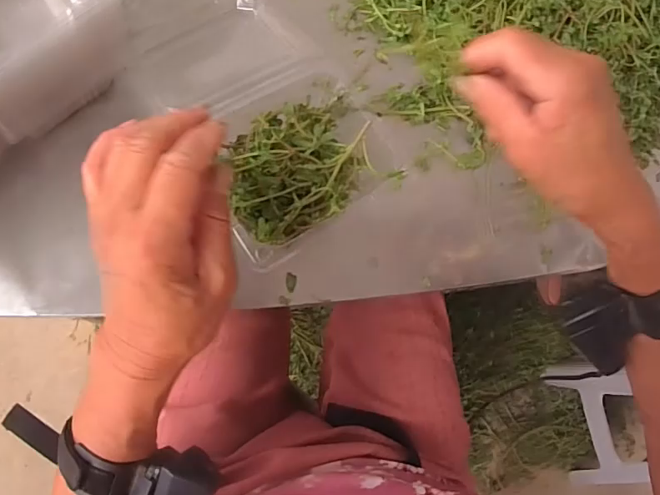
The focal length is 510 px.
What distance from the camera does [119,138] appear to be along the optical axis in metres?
0.241

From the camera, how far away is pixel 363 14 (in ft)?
1.439

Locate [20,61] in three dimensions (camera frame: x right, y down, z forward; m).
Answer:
(-0.184, -0.104, 0.248)

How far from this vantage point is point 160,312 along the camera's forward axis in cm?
23.3

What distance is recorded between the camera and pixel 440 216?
39.7cm

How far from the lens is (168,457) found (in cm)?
27.9

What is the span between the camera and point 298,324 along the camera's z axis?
1.139 meters

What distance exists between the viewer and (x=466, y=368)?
1117 mm

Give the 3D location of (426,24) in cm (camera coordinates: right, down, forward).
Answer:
(8.7, -19.9, 42.6)

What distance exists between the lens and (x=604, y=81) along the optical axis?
8.93 inches

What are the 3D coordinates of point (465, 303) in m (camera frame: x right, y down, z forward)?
(0.297, 0.126, 1.102)

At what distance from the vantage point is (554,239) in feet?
1.347

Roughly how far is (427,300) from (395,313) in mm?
36
